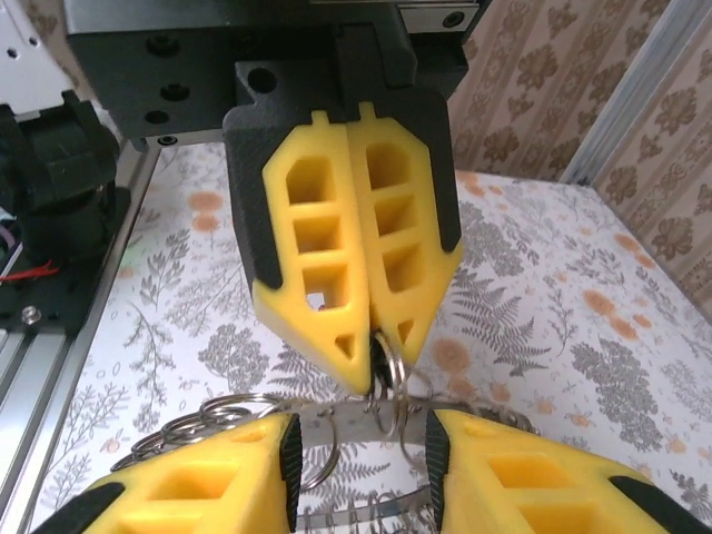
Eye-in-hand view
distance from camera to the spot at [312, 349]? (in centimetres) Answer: The distance between the lens and the spot at [312, 349] is 10.3 cm.
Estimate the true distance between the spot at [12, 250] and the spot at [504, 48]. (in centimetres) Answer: As the crow flies, the spot at [12, 250] to the spot at [504, 48] is 68.1 cm.
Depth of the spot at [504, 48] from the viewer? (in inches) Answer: The distance from the camera to the spot at [504, 48] is 25.7 in.
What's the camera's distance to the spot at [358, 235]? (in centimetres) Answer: From the lens, the spot at [358, 235] is about 10.0 cm away.
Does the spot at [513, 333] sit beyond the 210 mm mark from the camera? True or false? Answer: True.
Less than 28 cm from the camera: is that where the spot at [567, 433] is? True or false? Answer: False.
